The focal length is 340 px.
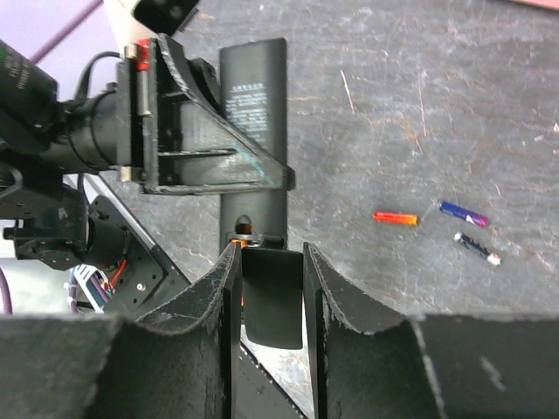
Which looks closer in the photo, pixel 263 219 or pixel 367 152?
pixel 263 219

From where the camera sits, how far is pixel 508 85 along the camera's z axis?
0.353 metres

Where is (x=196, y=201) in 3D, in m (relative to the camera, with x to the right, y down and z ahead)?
(-0.111, -0.012, 0.466)

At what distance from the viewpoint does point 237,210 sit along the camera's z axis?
219 millimetres

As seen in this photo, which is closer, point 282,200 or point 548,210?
point 282,200

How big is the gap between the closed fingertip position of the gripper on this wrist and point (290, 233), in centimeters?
24.9

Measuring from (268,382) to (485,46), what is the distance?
0.436 metres

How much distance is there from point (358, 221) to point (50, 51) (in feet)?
1.855

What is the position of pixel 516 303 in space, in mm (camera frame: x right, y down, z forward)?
(208, 81, 294)

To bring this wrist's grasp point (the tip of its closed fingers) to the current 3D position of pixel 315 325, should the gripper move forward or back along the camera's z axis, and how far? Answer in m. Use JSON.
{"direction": "back", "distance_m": 0.058}

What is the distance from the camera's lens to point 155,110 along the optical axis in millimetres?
212

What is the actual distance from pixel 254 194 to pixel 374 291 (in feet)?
0.634

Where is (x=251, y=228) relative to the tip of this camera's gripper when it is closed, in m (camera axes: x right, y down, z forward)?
(-0.015, -0.007, 0.065)

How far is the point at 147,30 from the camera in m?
0.229

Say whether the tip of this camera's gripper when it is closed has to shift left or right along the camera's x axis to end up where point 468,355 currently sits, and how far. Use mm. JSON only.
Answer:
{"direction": "right", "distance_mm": 20}

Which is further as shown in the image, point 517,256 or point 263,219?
point 517,256

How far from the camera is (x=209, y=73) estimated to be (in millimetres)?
248

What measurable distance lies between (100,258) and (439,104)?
1.492 ft

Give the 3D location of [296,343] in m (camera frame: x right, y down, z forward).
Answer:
(0.008, 0.060, 0.153)

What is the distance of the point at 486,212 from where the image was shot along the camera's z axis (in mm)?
325

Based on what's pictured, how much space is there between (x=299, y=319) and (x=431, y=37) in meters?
0.402

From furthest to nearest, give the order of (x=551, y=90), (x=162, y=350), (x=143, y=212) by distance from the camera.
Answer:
(x=143, y=212) > (x=551, y=90) > (x=162, y=350)

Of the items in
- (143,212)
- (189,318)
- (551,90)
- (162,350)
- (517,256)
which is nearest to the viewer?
(162,350)

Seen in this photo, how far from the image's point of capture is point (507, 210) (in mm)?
319

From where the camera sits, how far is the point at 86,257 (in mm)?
424

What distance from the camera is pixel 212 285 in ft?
0.320

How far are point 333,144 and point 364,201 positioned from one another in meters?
0.084
